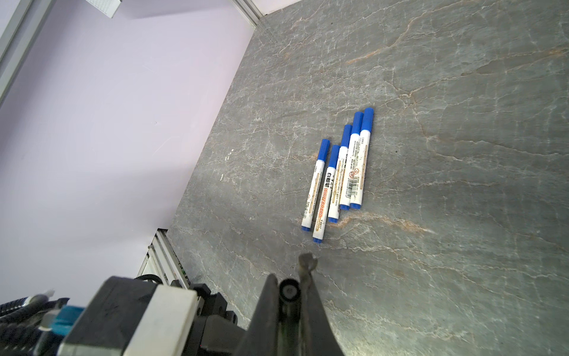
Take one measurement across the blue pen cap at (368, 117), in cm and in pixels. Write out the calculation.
True size ≈ 3.2 cm
Opposite edges: (366, 129), (370, 107)
Apparent size = √((370 - 366)² + (129 - 107)²) = 22 px
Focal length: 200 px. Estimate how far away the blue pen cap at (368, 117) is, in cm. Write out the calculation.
Depth = focal length · true size / apparent size = 200 · 3.2 / 22 = 29.1 cm
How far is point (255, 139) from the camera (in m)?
0.46
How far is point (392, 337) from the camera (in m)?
0.20
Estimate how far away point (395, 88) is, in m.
0.28
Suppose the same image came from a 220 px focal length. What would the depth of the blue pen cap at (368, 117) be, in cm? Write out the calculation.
Depth = focal length · true size / apparent size = 220 · 3.2 / 22 = 32.0 cm
